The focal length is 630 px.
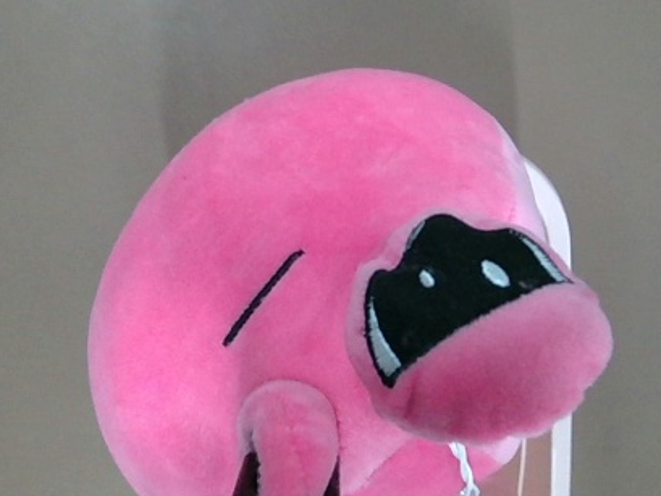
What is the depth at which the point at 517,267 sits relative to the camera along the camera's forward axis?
0.143m

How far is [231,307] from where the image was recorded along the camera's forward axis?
17.7cm

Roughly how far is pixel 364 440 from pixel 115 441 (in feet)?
0.299

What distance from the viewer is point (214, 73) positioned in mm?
434

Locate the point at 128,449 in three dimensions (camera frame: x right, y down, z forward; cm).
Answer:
(-6.3, 6.3, 19.4)

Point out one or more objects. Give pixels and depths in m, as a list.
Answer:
- toy [298, 307]: 0.168 m

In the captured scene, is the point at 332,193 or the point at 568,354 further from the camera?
the point at 332,193

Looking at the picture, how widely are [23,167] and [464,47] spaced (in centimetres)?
32.3

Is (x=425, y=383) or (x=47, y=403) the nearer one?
(x=425, y=383)

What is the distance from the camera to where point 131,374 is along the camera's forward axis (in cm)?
18.9

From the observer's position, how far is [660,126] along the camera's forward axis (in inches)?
18.64

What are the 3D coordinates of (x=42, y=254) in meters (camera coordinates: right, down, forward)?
(-0.211, 0.005, 0.457)

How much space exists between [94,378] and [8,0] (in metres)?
0.321

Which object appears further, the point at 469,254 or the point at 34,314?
the point at 34,314

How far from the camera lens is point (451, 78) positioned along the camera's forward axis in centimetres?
44.9

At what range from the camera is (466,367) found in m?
0.134

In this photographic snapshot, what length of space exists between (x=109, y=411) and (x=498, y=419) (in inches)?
4.91

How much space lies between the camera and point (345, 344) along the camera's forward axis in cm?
15.5
